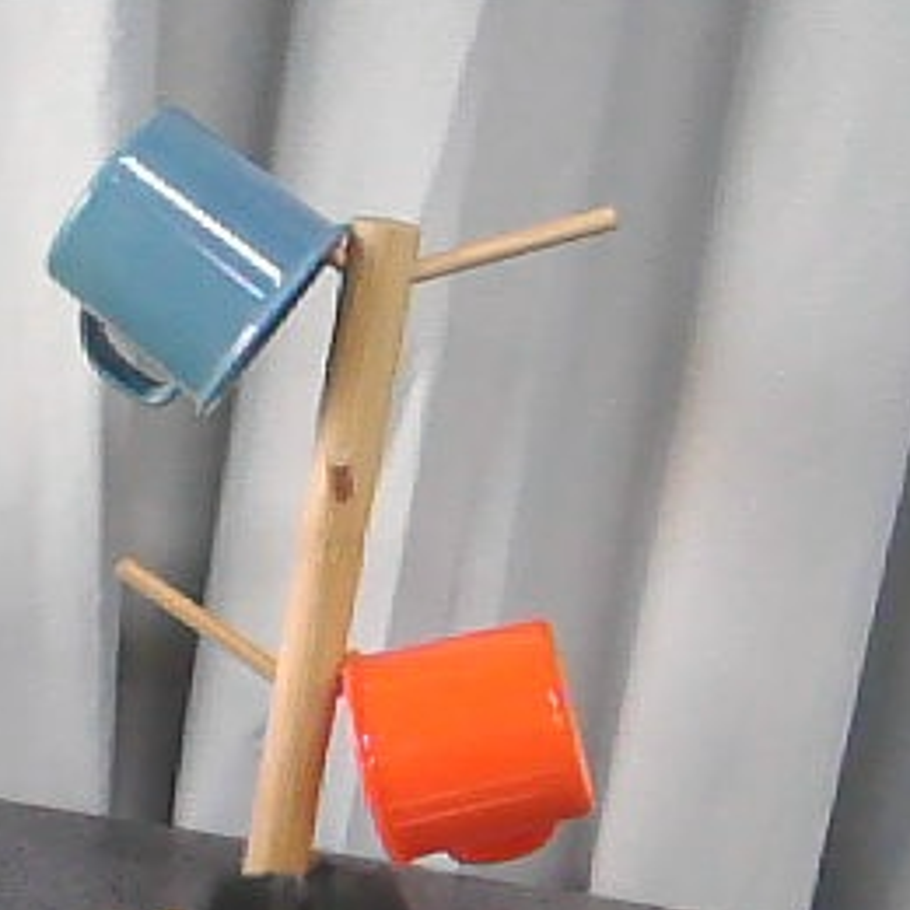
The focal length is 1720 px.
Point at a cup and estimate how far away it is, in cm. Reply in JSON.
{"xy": [187, 253], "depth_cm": 50.0}
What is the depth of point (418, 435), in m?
0.681
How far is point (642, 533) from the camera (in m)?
0.715
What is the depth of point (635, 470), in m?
0.714
